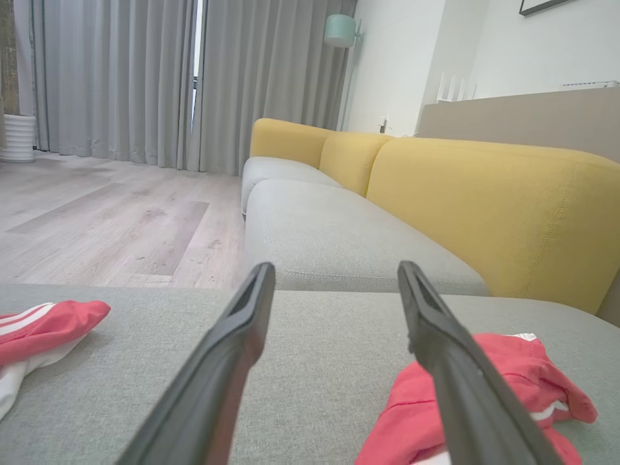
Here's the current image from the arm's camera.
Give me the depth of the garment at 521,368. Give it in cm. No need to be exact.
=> approximately 22 cm
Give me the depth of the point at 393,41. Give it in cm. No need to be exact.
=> approximately 231 cm
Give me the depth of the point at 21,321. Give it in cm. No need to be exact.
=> approximately 26 cm
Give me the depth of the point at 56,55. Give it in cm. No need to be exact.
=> approximately 295 cm
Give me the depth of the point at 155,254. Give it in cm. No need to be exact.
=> approximately 137 cm
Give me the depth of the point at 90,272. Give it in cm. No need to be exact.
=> approximately 114 cm
